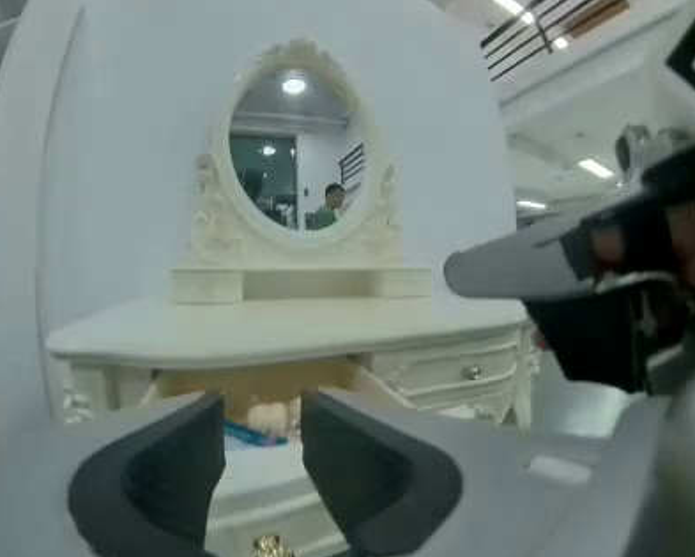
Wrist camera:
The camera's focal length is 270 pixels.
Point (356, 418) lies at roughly 78 mm from the camera.
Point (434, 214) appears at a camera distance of 889 mm.
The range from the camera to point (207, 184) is 586 mm.
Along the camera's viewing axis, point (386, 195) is 793 mm out.
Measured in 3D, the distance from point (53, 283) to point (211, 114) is 662 mm.
